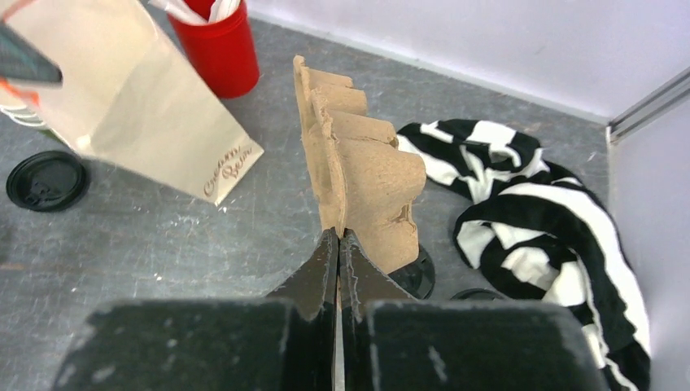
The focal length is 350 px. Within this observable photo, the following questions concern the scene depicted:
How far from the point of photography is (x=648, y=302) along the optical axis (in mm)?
504

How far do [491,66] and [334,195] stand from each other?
618 mm

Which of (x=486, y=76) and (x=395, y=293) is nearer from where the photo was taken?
(x=395, y=293)

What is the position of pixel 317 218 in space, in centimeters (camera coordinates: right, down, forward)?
(-3.9, 3.3, 53.3)

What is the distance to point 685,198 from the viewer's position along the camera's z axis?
49.7 centimetres

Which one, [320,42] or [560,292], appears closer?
[560,292]

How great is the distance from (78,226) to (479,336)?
0.614m

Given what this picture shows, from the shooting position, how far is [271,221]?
0.526 m

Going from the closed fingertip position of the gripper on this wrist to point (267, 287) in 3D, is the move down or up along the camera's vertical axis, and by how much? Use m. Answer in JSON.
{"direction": "down", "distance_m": 0.110}

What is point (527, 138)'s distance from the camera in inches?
20.84

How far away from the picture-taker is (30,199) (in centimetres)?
49.4

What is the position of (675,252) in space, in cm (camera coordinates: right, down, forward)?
(46.5, 7.8, 48.9)

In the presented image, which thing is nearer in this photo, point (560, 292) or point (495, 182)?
point (560, 292)

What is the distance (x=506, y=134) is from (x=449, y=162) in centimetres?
9.2

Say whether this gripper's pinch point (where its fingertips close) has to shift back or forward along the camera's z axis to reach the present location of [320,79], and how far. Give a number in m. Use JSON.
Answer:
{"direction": "forward", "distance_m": 0.076}

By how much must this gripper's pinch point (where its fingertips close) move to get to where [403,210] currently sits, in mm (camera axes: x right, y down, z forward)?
(31, -10, 24)

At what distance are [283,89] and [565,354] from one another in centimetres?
62.8

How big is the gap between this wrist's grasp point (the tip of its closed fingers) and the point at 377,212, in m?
0.021

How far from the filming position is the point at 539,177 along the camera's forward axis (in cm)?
52.0

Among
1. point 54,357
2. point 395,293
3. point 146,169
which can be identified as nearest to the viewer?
point 395,293

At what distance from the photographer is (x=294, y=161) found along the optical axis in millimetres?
564

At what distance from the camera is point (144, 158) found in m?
0.339

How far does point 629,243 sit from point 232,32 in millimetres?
695

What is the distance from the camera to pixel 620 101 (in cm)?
61.9

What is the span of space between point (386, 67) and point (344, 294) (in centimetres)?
62.8

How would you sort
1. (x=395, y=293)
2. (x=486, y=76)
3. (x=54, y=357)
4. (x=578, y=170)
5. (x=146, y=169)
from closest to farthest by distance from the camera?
(x=395, y=293) < (x=146, y=169) < (x=54, y=357) < (x=578, y=170) < (x=486, y=76)

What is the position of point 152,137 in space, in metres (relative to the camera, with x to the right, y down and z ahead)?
(-0.182, -0.057, 0.334)
